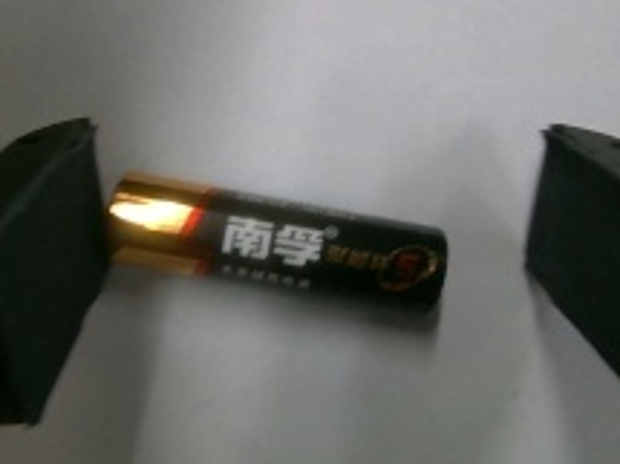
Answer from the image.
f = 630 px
Relative to the camera, the point at (356,85) is deeper than the battery @ (278,255) by 0.021 m.
Seen from the camera, the point at (442,188) lies at a depth of 0.107 m.
The depth at the point at (226,410) is 0.094 m.
Along the camera's viewing axis, the point at (113,425) is 0.093 m out.
Measured from the camera, the point at (108,41) is 0.109 m away.
The battery @ (278,255) and the point at (442,188) are 0.033 m apart.
The depth of the point at (523,378) is 0.099 m.
The depth of the point at (517,1) is 0.117 m.
